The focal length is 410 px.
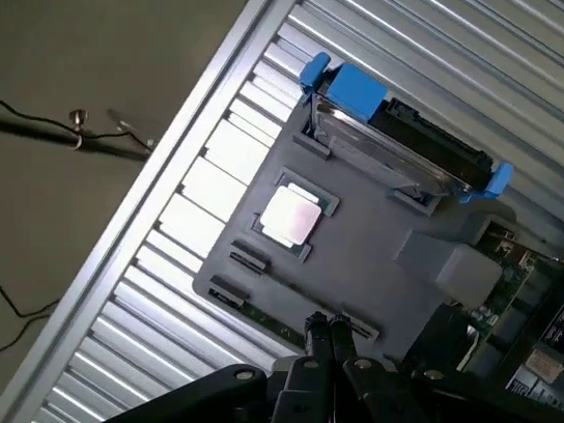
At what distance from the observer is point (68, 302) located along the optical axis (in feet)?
1.234

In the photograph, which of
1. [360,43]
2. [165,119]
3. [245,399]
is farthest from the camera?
[165,119]

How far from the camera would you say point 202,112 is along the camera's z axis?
370 millimetres

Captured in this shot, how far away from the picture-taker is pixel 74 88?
3.974ft

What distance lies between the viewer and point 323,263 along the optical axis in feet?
1.162

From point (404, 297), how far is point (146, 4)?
1.183 m

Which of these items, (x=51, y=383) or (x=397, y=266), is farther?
(x=51, y=383)

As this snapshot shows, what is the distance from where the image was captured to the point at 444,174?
0.206 metres

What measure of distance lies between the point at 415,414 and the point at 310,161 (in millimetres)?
285

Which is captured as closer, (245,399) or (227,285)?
(245,399)

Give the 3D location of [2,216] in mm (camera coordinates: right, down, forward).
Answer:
(-826, 14, 1223)

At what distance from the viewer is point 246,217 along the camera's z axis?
358 millimetres

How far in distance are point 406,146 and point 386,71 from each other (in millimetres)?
180

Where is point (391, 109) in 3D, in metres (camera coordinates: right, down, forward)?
(0.056, -0.052, 0.206)

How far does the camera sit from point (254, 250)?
0.357 meters

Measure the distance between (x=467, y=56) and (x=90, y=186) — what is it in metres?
1.111

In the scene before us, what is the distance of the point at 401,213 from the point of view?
349mm
